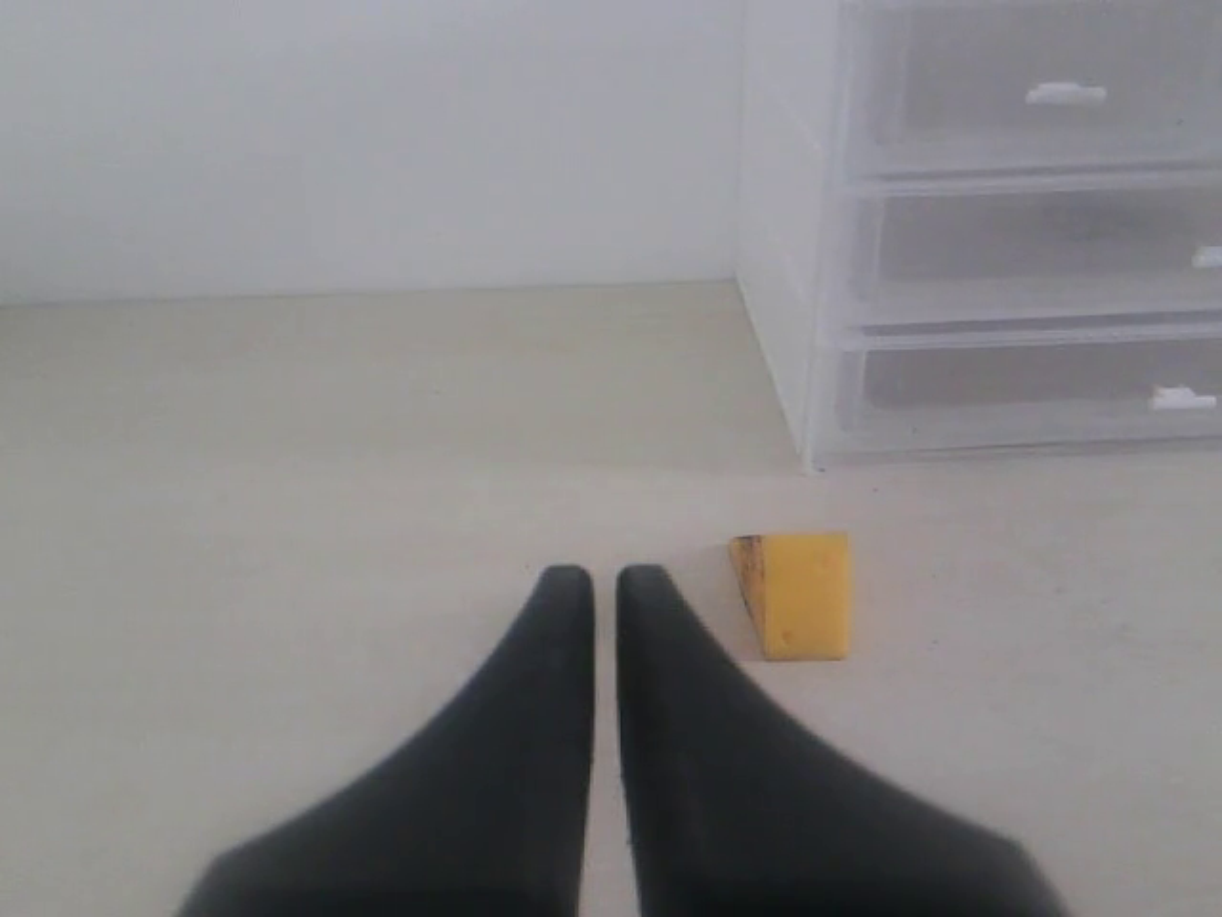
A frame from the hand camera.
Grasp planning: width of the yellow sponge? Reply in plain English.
roughly 44 millimeters

